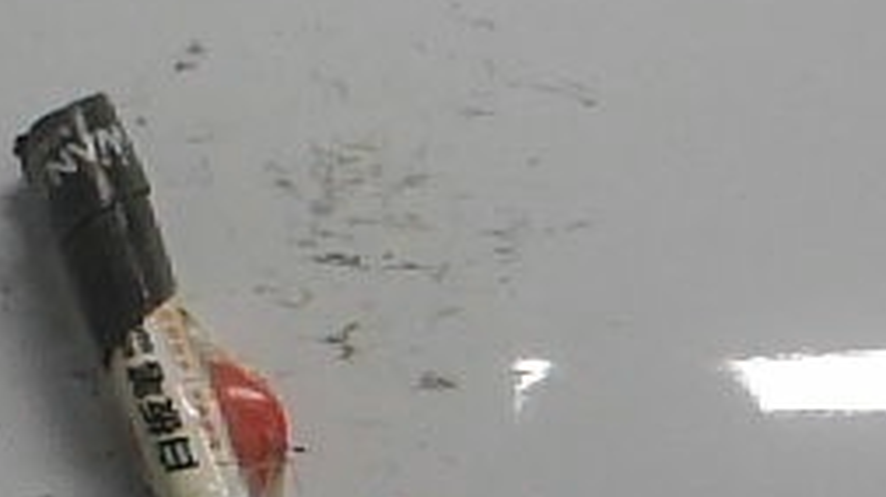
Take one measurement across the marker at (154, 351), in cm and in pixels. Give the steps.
True size ≈ 1.9 cm
Edge pixels: (106, 371), (200, 333)
Apparent size = √((200 - 106)² + (371 - 333)²) = 101 px
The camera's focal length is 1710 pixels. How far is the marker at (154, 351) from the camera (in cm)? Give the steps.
Distance = focal length · true size / apparent size = 1710 · 1.9 / 101 = 32.2 cm
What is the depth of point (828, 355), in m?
0.334
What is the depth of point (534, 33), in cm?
34.3
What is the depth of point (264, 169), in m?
0.340
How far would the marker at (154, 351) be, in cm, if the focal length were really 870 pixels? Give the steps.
Distance = focal length · true size / apparent size = 870 · 1.9 / 101 = 16.4 cm
